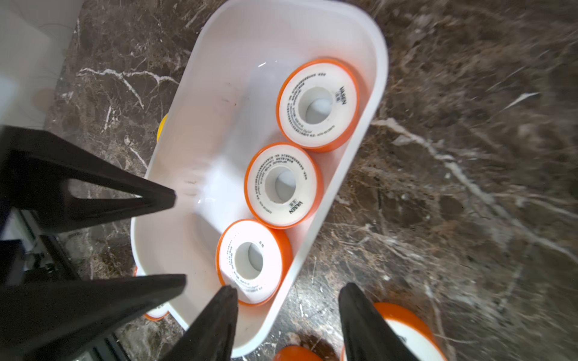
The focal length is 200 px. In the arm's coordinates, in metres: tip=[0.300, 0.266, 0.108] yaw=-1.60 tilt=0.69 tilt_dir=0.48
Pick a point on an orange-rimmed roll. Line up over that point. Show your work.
Orange-rimmed roll: pixel (318, 99)
Going straight down, the gripper lands at: (328, 252)
Error right in the picture: about -0.005 m
Error up in the picture: about 0.131 m
Picture right, in the arm's axes = (cos(yaw), sin(yaw)) = (cos(-1.60), sin(-1.60)) = (-0.029, -1.000)
Picture up, in the arm's axes = (-sin(yaw), cos(yaw)) = (1.000, -0.029)
Move = error right * picture right + error up * picture up = -0.005 * (-0.029, -1.000) + 0.131 * (1.000, -0.029) = (0.131, 0.001) m
Goal = tip + move = (0.300, 0.266) + (0.131, 0.001) = (0.431, 0.267) m
Length of the move = sqrt(0.131^2 + 0.001^2) = 0.131 m
Lined up before the move (within 0.02 m)? 0.131 >= 0.02, so no
